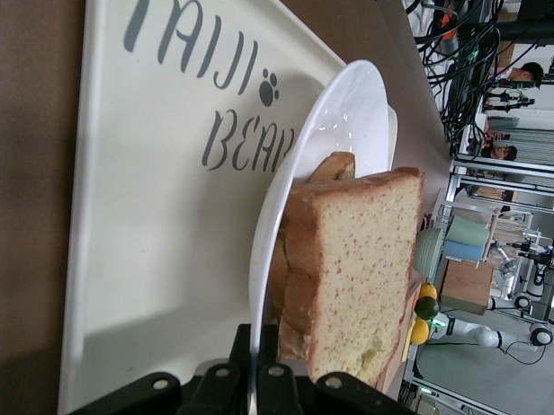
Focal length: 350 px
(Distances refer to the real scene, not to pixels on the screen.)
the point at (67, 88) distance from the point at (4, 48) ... 1.8 cm.
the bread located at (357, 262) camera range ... 18.5 cm.
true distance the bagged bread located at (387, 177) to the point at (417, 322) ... Can't see any bagged bread.
